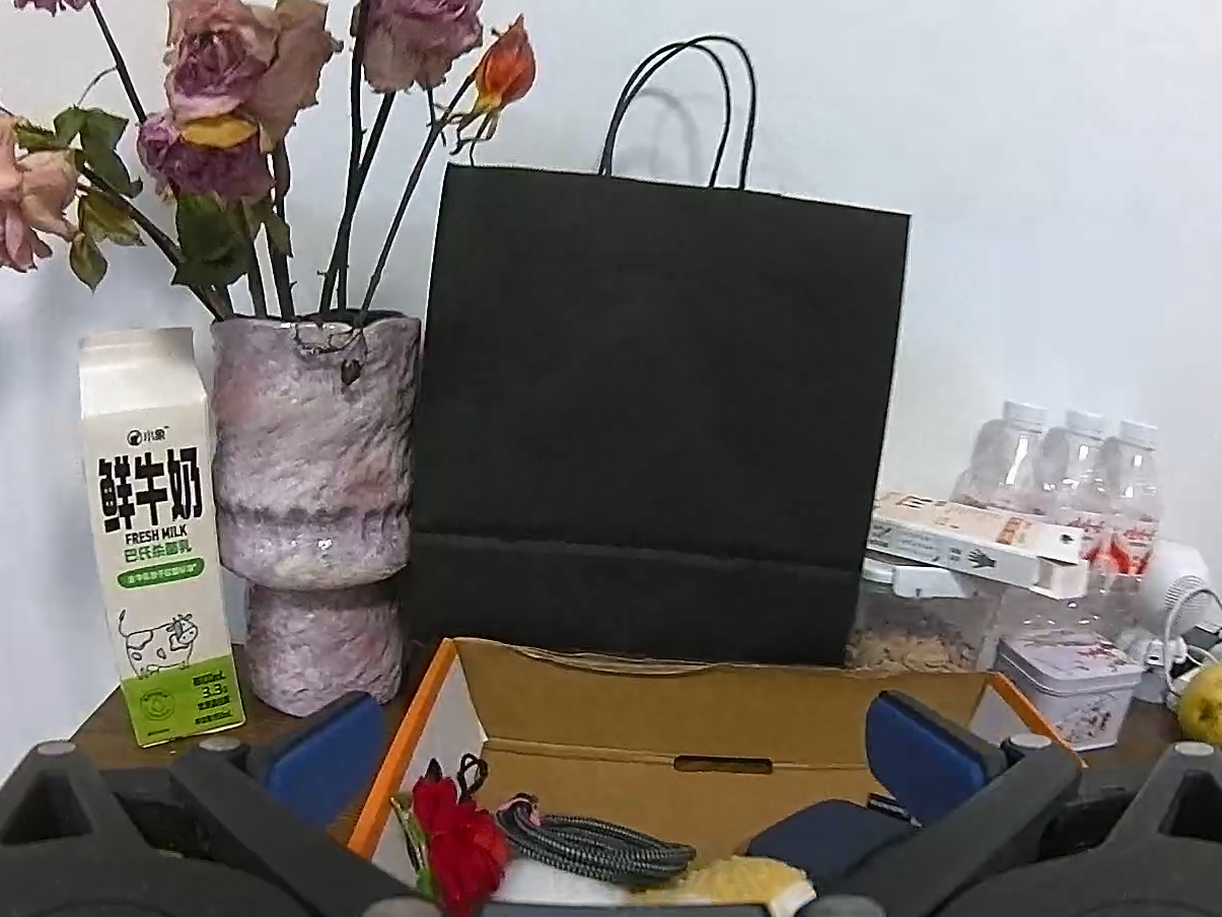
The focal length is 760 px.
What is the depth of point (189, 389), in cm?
34.6
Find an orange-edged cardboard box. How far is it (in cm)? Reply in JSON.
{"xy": [683, 753], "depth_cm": 42.3}
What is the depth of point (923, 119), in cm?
45.4
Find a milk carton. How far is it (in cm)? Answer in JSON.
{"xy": [148, 432], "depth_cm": 32.9}
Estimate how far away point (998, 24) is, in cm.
43.2
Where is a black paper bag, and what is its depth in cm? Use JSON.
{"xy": [655, 395], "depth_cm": 38.9}
